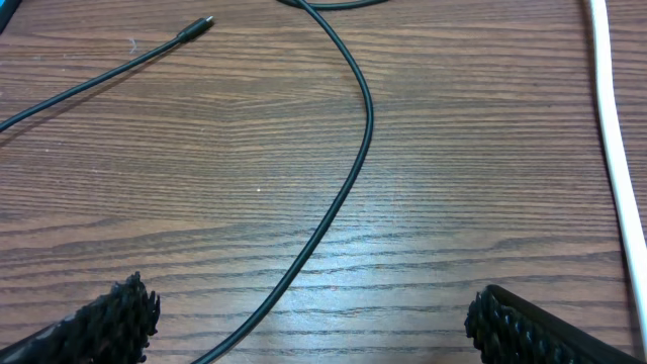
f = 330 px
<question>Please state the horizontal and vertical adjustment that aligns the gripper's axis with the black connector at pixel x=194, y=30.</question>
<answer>Left 10 centimetres / up 7 centimetres.</answer>
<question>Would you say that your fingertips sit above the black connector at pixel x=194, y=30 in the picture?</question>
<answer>No.</answer>
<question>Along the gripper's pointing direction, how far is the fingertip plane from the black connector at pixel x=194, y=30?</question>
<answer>About 21 centimetres.</answer>
